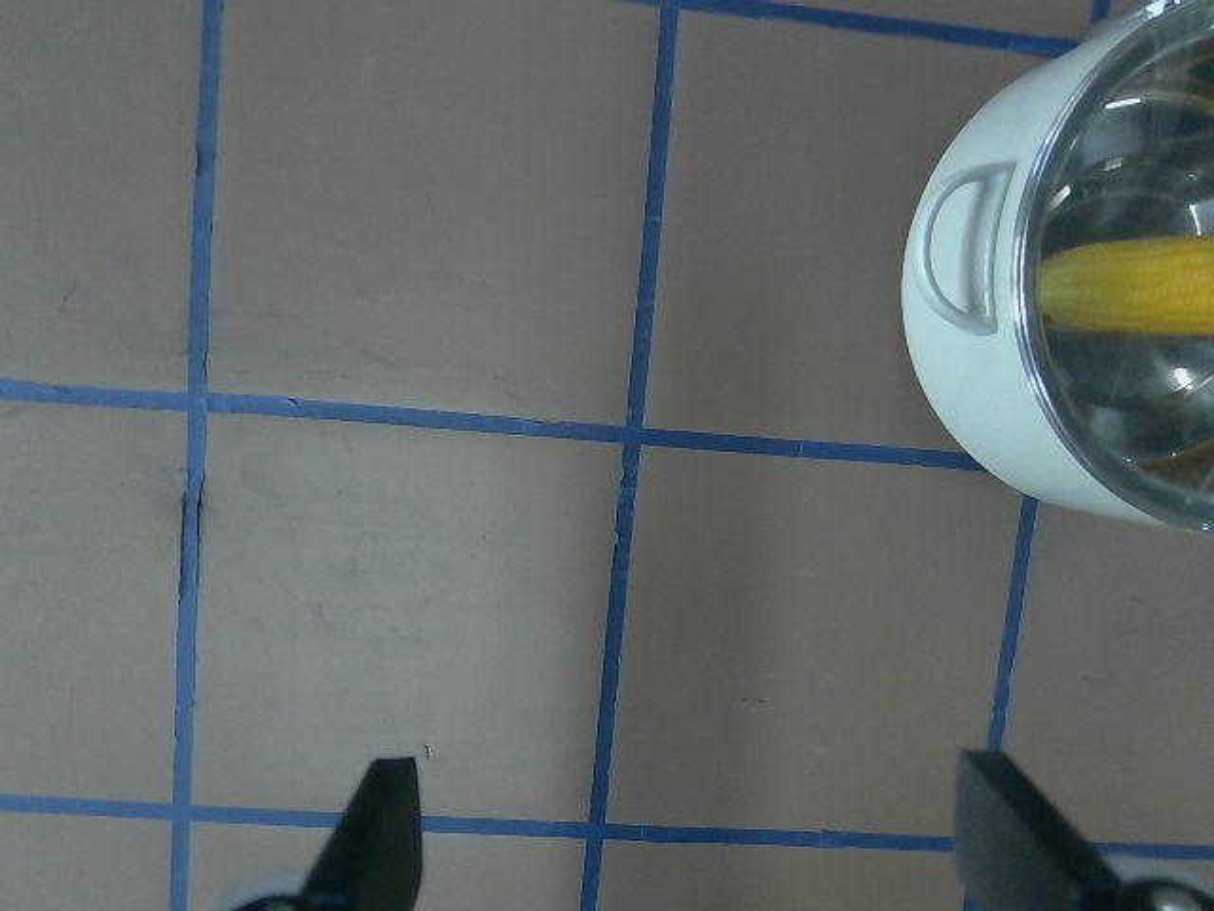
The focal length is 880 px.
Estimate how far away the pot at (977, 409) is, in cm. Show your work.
Actual size ≈ 21.1 cm
Edges: (1057, 59), (1057, 503)
Size in the image = 503 - 59 = 444 px
Depth = focal length * actual size / size in the image = 880 * 21.1 / 444 = 41.8 cm
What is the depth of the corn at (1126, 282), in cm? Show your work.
Actual size ≈ 4.4 cm
Edges: (1126, 241), (1126, 333)
Size in the image = 333 - 241 = 92 px
Depth = focal length * actual size / size in the image = 880 * 4.4 / 92 = 42.1 cm
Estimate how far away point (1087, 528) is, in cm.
52.6
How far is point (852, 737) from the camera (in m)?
0.530
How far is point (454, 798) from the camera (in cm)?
51.6
